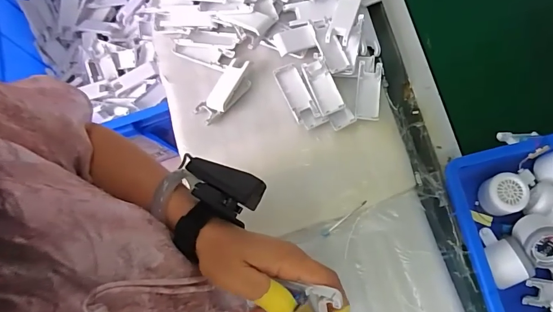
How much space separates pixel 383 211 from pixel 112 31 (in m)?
0.769

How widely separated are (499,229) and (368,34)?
0.379m

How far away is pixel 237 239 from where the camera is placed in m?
0.315

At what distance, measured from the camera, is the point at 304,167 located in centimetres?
57.5

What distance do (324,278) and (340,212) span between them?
0.266 meters

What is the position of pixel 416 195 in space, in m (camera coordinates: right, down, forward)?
(0.221, 0.062, 0.538)

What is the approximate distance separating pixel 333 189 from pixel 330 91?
16.0 centimetres

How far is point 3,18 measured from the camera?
93.3 centimetres

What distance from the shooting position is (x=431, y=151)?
22.09 inches

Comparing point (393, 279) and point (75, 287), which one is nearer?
point (75, 287)

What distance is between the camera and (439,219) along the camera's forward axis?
1.728 feet

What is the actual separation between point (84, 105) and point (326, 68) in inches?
13.89

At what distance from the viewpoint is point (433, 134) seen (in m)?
0.568

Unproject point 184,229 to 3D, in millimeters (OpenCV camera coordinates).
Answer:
(-78, 65, 335)

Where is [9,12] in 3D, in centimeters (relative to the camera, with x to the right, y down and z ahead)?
(-59.5, -32.5, 94.2)

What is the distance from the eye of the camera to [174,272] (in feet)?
1.015

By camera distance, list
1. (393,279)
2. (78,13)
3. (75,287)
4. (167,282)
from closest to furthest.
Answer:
1. (75,287)
2. (167,282)
3. (393,279)
4. (78,13)

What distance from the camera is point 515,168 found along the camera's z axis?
19.81 inches

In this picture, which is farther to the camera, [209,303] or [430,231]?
[430,231]

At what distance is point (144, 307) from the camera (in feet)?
0.908

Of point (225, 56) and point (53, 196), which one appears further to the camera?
point (225, 56)

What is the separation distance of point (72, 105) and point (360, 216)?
386 mm

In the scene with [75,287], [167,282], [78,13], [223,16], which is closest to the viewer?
[75,287]
